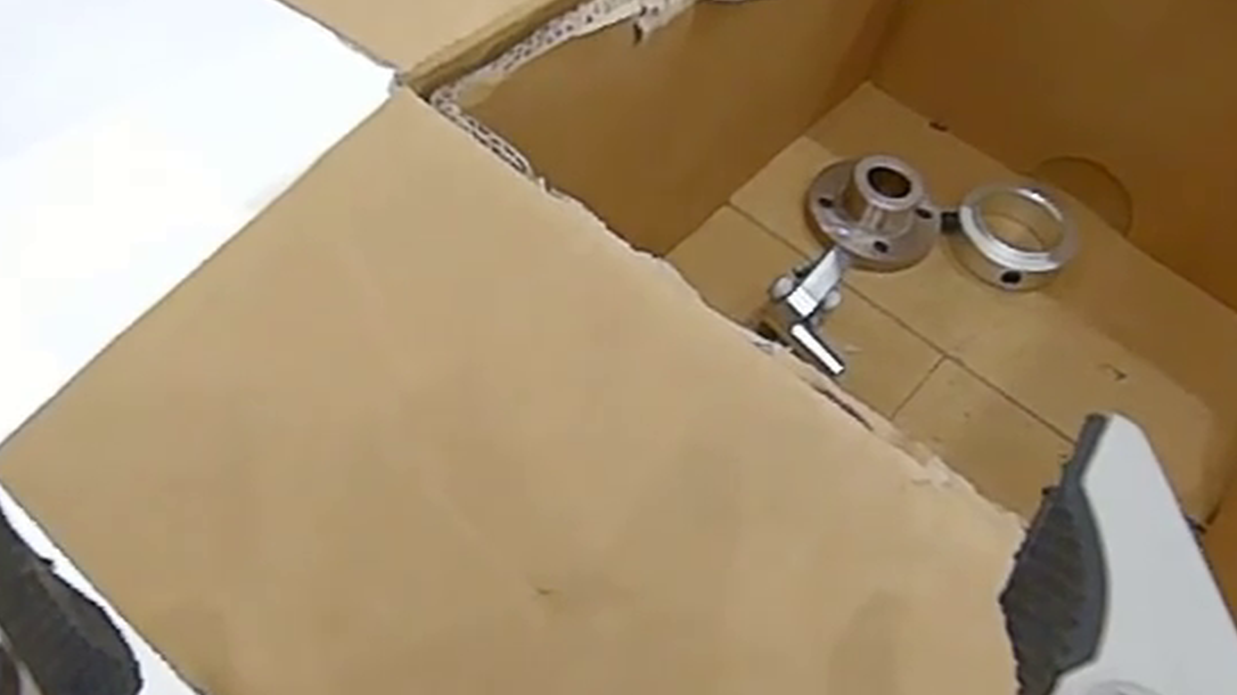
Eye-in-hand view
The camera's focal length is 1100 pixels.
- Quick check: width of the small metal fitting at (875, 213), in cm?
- 5 cm
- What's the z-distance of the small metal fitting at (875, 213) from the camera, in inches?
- 17 in
